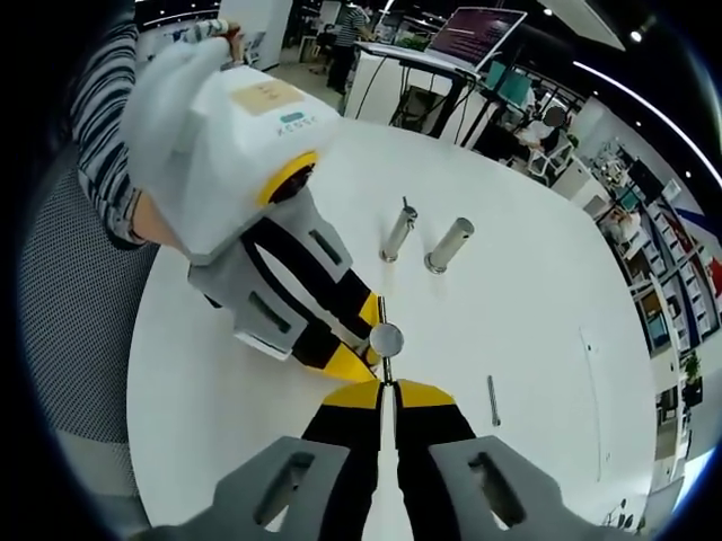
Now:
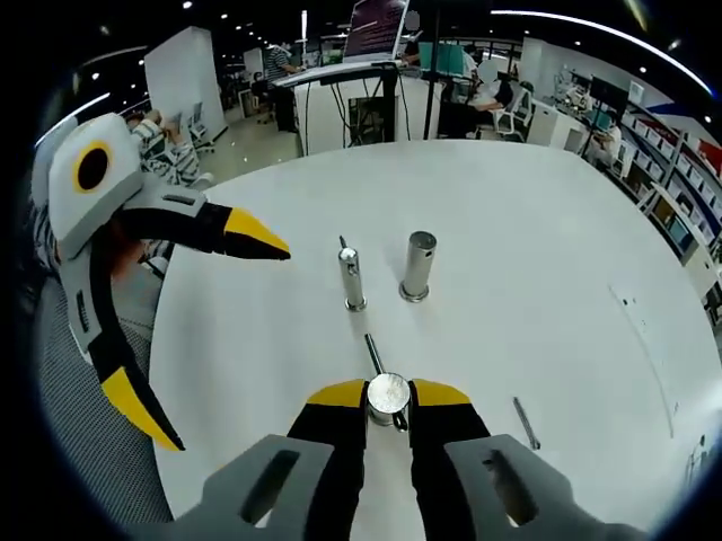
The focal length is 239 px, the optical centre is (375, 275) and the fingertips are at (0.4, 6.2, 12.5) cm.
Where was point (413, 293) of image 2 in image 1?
[435, 265]
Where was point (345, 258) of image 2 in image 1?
[409, 213]
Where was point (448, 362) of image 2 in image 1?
[446, 330]
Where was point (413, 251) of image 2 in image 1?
[455, 231]
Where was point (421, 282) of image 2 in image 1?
[445, 259]
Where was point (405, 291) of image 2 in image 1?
[430, 261]
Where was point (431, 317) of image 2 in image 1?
[442, 291]
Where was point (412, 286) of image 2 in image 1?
[437, 259]
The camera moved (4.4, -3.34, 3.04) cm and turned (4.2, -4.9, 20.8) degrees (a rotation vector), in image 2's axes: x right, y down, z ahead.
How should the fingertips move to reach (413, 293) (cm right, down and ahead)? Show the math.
Match in image 1: (435, 265)
Lens distortion: small
Corrected for the turn = (435, 265) rotated by (-4.2, 4.9, -20.8) degrees = (452, 257)
Parallax in x = 452 - 413 = 39 px
Pixels from centre = 452 - 375 = 77 px
Depth = (focal length * move right - pixels from centre * move ahead) / parallax = (239 * 4.4 - 77 * 3.04) / 39 = (1051.6 - 234.08) / 39 = 817.52 / 39 = 21.0 cm
Right of the camera = (x - centre x) * depth / focal length = (413 - 375) * 21.0 / 239 = 3.3 cm
Down from the camera = (y - centre y) * depth / focal length = (293 - 275) * 21.0 / 239 = 1.6 cm
Offset = (right, down, depth) - fingertips = (3.3, 1.6, 21.0) - (0.4, 6.2, 12.5) = (2.9, -4.6, 8.5) cm
Would the fingertips close on that exact spot? no
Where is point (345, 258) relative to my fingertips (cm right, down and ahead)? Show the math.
Match in image 1: (409, 213)
Lens distortion: small
Corrected for the turn = (409, 213) rotated by (-4.2, 4.9, -20.8) degrees = (408, 219)
Parallax in x = 408 - 345 = 63 px
Pixels from centre = 408 - 375 = 33 px
Depth = (focal length * move right - pixels from centre * move ahead) / parallax = (239 * 4.4 - 33 * 3.04) / 63 = (1051.6 - 100.32) / 63 = 951.28 / 63 = 15.1 cm
Right of the camera = (x - centre x) * depth / focal length = (345 - 375) * 15.1 / 239 = -1.9 cm
Down from the camera = (y - centre y) * depth / focal length = (258 - 275) * 15.1 / 239 = -1.1 cm
Offset = (right, down, depth) - fingertips = (-1.9, -1.1, 15.1) - (0.4, 6.2, 12.5) = (-2.3, -7.3, 2.6) cm
Would the fingertips close on that exact spot? no
